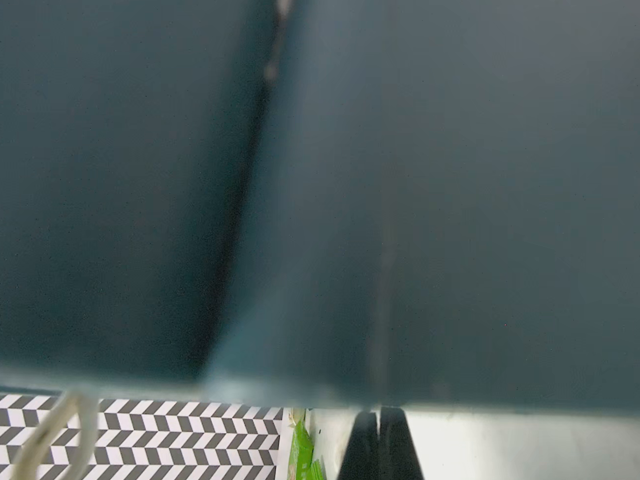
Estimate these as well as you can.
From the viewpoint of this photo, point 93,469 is 60.7 cm away.
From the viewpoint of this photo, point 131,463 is 61.8 cm away.
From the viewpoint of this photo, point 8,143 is 5.5 cm away.
